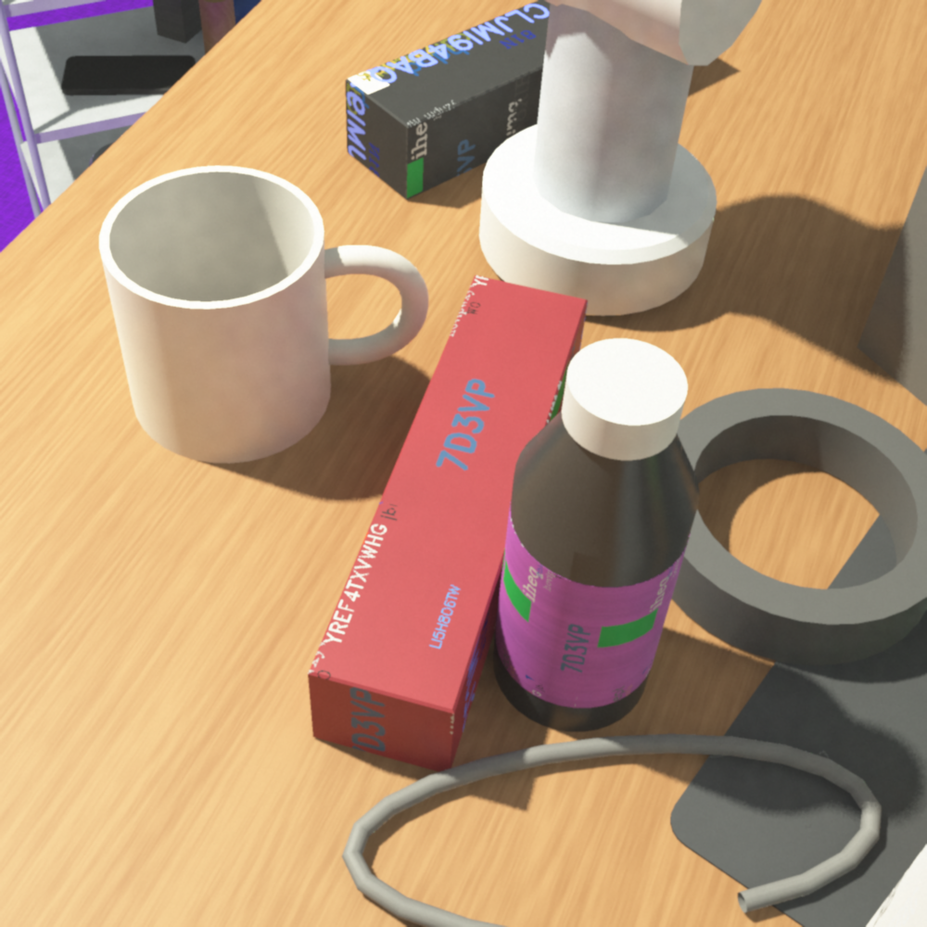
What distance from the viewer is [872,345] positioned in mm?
518

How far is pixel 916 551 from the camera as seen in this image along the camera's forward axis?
42.7cm

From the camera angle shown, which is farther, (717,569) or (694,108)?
(694,108)

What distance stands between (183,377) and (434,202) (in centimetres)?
18.1

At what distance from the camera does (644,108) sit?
47.7cm

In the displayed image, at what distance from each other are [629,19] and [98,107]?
1098 mm

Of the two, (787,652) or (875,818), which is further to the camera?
(787,652)

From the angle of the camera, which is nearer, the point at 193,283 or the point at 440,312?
the point at 193,283

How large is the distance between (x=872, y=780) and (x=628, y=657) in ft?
0.295

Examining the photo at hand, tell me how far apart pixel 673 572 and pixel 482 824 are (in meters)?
0.097

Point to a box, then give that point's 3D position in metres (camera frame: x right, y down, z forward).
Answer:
[443,533], at (-0.006, 0.022, 0.406)

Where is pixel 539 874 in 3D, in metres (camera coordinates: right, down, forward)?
(0.022, 0.119, 0.375)

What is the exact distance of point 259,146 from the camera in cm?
59.6

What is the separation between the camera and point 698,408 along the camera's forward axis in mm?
465

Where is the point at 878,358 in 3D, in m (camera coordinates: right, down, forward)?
(0.166, -0.042, 0.518)

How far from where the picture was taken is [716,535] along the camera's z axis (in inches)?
18.08

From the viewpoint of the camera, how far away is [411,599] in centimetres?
38.9

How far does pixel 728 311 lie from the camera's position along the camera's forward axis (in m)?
0.536
